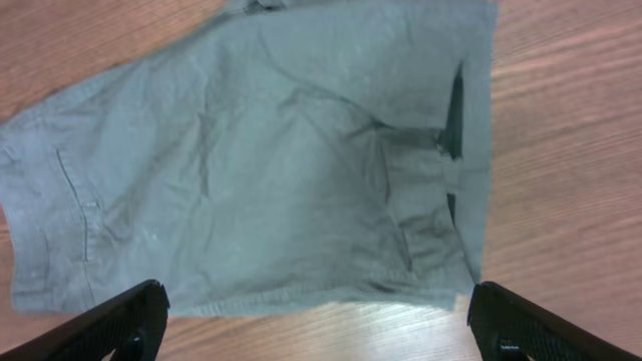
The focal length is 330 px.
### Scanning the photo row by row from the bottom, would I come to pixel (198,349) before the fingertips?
Yes.

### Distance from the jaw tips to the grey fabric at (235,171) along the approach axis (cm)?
23.4 cm from the fingertips.

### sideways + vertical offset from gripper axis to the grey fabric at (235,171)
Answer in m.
It's 0.086 m left and 0.061 m down.

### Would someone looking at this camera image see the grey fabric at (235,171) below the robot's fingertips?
No.

